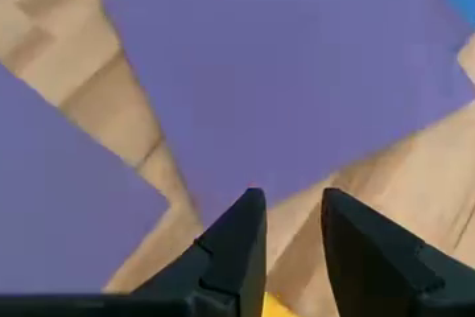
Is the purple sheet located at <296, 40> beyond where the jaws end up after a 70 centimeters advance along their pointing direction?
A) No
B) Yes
A
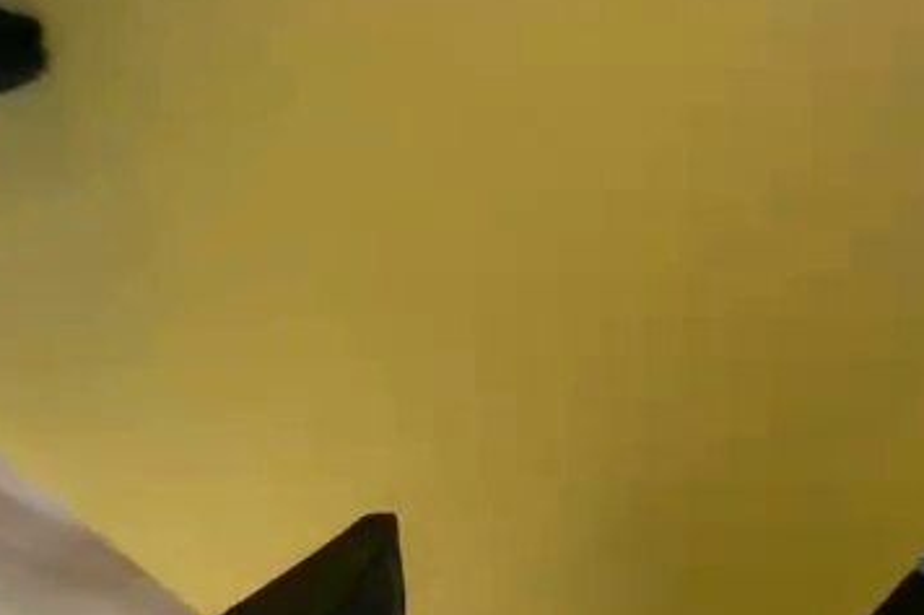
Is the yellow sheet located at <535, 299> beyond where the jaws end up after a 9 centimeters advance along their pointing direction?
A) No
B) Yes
A
